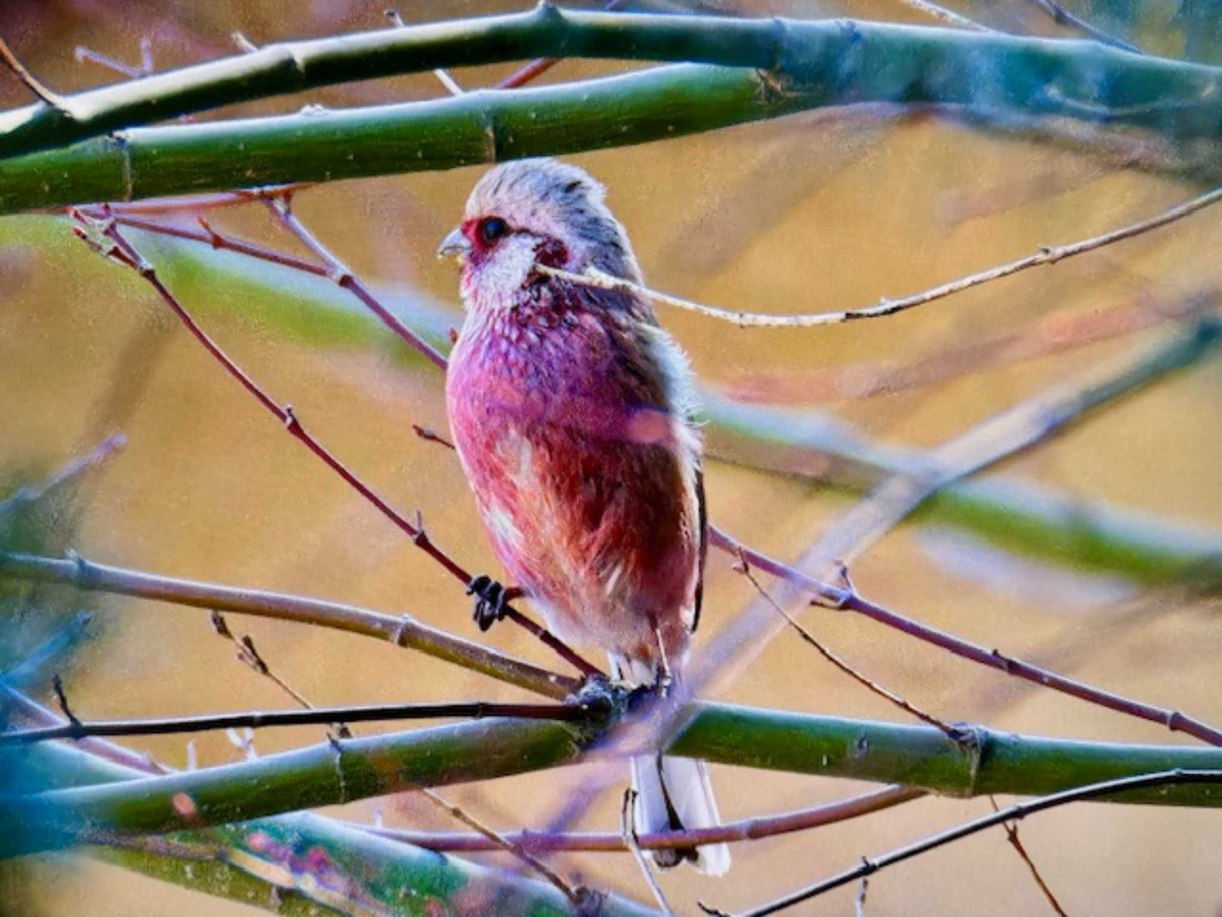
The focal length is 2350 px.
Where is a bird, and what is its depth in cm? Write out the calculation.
Location: (584, 451)
Edges: (511, 163), (697, 867)
Span in pixels = √((697 − 511)² + (867 − 163)²) = 728 px
Actual span ≈ 15.2 cm
Depth = focal length × actual span ÷ span in pixels = 2350 × 15.2 ÷ 728 = 49.1 cm
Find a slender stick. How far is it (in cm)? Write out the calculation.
Location: (665, 839)
Edges: (367, 829), (919, 795)
Span in pixels = √((919 − 367)² + (829 − 795)²) = 553 px
Actual span ≈ 11.2 cm
Depth = focal length × actual span ÷ span in pixels = 2350 × 11.2 ÷ 553 = 47.6 cm
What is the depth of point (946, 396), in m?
0.496
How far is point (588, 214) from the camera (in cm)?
48.9
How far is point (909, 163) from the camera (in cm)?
50.1
